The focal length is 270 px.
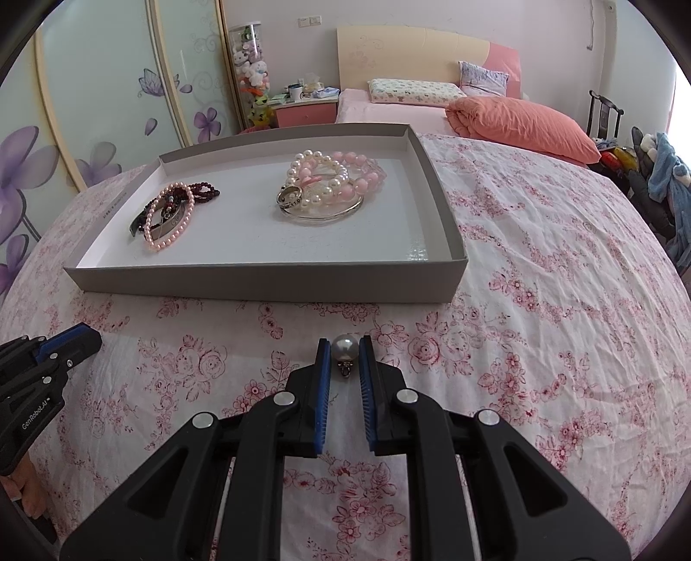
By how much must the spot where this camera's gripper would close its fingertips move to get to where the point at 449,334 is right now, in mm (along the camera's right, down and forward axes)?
(53, -8, 1)

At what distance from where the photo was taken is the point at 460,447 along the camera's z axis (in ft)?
0.206

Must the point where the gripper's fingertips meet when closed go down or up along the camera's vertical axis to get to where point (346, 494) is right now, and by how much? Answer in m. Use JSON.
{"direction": "down", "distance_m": 0.052}

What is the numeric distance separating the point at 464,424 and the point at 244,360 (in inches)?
4.21

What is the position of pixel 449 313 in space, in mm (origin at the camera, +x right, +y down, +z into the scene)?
(57, 18, 138)

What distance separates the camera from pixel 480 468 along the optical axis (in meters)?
0.052

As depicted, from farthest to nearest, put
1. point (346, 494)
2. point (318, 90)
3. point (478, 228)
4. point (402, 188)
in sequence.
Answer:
point (318, 90) > point (402, 188) > point (478, 228) > point (346, 494)

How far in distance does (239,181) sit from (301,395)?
0.765 ft

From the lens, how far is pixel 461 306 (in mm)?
140

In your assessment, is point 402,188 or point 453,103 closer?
point 402,188

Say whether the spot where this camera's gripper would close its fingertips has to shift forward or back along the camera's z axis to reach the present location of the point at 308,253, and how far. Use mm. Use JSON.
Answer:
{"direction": "forward", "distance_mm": 42}

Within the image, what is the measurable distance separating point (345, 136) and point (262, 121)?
193.6 cm

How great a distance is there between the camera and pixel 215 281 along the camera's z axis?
0.132 metres

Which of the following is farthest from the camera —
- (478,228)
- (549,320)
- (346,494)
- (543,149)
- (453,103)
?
(453,103)

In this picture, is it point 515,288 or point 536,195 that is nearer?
point 515,288

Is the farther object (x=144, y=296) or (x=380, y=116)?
(x=380, y=116)

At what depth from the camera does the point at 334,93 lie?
156.5 centimetres

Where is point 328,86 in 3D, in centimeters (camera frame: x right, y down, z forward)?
(-13.4, -151.9, 168.0)

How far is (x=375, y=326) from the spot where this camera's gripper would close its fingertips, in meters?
0.020

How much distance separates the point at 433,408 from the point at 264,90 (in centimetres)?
222.4

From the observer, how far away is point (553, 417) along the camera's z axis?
9.1 centimetres

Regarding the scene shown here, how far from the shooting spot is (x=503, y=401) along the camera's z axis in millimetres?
103

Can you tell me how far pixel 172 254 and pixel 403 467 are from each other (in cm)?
21.3

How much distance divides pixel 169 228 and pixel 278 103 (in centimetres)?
182.1

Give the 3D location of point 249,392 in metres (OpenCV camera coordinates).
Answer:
(-0.047, 0.055, 0.116)

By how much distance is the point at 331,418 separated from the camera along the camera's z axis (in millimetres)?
107

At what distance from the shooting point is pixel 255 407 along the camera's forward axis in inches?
2.85
